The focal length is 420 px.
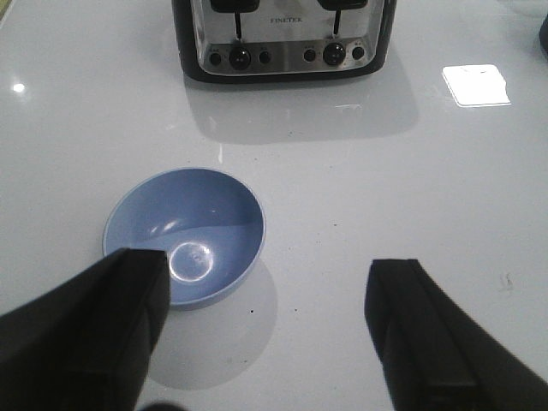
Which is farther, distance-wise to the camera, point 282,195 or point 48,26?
point 48,26

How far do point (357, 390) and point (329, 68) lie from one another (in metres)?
0.36

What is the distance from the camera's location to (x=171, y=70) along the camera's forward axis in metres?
0.58

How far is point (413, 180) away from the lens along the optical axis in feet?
1.50

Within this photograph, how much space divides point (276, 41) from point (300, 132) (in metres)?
0.11

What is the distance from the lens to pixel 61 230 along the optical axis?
420mm

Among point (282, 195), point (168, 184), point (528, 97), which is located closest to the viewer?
point (168, 184)

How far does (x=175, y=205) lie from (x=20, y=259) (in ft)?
0.50

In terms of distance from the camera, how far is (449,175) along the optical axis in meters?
0.46

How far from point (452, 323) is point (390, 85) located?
20.07 inches

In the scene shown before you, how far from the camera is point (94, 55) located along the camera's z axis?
599mm

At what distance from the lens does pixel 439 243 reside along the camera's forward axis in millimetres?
407

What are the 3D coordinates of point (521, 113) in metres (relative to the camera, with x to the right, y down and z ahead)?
(0.302, -0.089, 0.518)

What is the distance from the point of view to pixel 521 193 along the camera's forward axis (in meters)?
0.44

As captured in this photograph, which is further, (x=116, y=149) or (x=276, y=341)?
(x=116, y=149)

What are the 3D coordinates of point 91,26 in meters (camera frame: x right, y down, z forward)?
(-0.278, -0.242, 0.641)

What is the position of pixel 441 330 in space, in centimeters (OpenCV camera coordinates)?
(3.3, 2.8, 8.3)

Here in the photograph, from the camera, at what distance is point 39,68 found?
580mm

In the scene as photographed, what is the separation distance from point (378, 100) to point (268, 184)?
19.4cm

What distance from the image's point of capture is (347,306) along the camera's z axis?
1.212 feet

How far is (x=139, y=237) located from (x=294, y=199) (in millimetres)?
158

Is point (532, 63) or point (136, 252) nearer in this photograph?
point (136, 252)

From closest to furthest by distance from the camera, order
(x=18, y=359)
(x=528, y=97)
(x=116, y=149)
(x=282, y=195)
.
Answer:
(x=18, y=359), (x=282, y=195), (x=116, y=149), (x=528, y=97)
